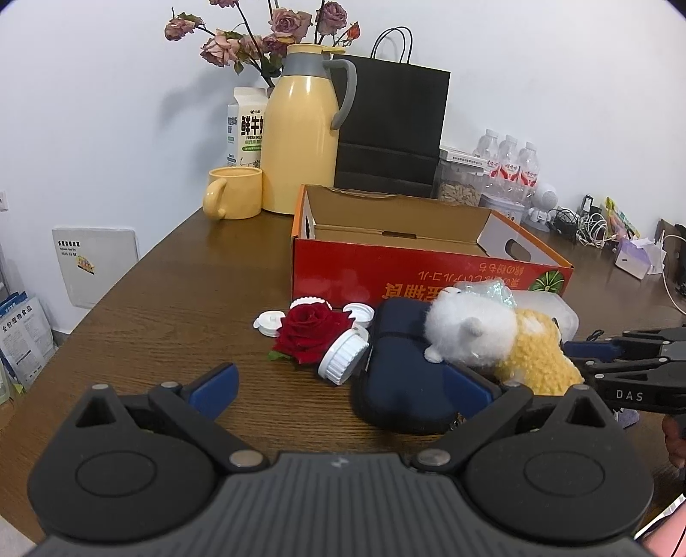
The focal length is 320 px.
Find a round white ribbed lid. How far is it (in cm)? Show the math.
Location: (346, 351)
Edges: (328, 379), (357, 334)
Size in the image = sqrt((357 - 328)^2 + (379 - 334)^2) = 54 px
True size: about 3.7 cm
Depth = focal length * true size / size in the image = 320 * 3.7 / 54 = 21.9 cm
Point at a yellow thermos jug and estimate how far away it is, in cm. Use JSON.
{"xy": [303, 118], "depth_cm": 47.4}
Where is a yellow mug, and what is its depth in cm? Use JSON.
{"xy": [234, 190], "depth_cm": 48.7}
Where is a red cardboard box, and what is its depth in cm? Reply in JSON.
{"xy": [368, 248], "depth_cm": 27.9}
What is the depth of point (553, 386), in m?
0.168
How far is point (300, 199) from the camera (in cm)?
38.5
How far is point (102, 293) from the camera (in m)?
0.926
